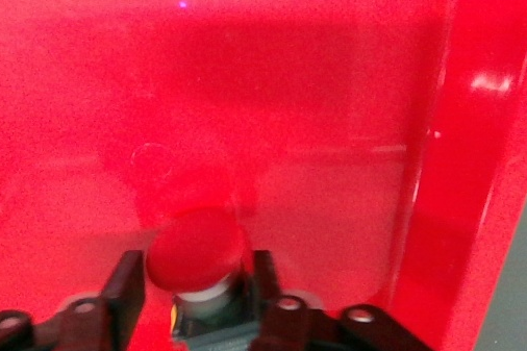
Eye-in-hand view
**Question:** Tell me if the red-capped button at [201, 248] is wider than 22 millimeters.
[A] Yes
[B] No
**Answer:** [A] Yes

